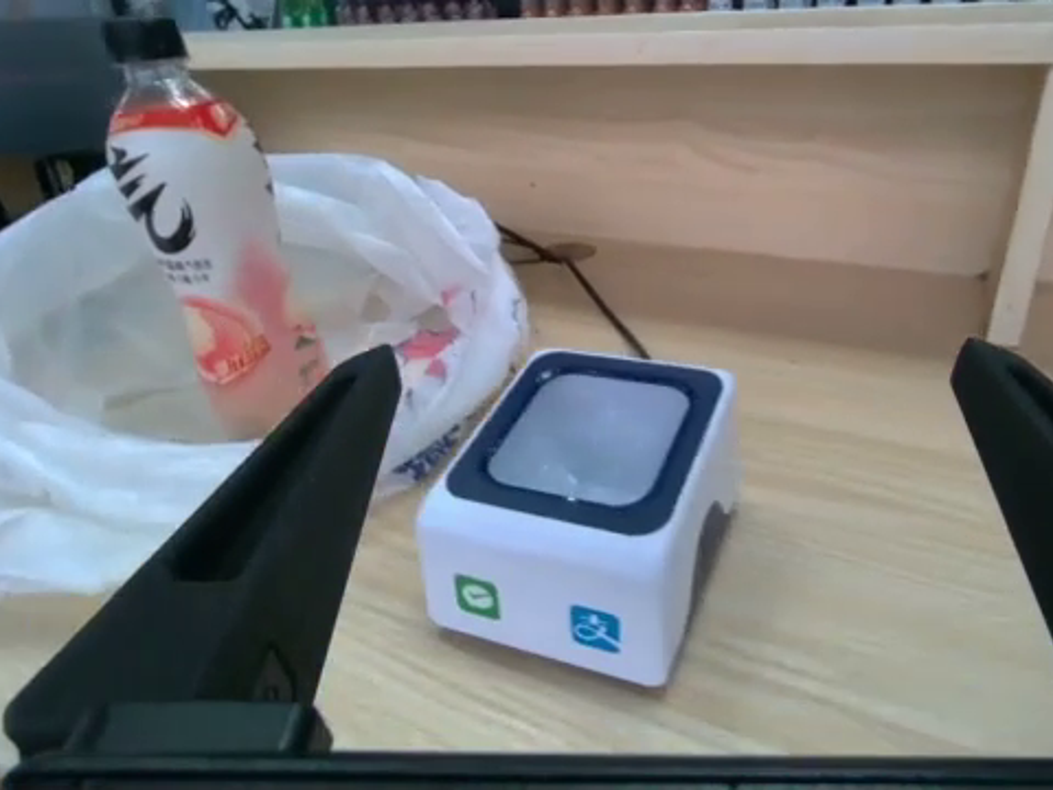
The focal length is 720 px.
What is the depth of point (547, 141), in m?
0.603
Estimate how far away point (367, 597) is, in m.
0.295
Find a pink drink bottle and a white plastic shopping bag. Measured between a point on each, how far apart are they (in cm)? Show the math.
Pink drink bottle: at (202, 242), depth ≈ 33.8 cm
White plastic shopping bag: at (62, 459), depth ≈ 32.7 cm
Gap in the image plane ≈ 11.7 cm
Depth gap = 33.8 - 32.7 = 1.1 cm
Distance = sqrt(gap in the image plane^2 + depth gap^2) = sqrt(11.7^2 + 1.1^2) = 11.8 cm
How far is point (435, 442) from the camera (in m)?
0.351
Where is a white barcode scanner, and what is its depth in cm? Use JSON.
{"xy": [580, 516], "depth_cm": 24.1}
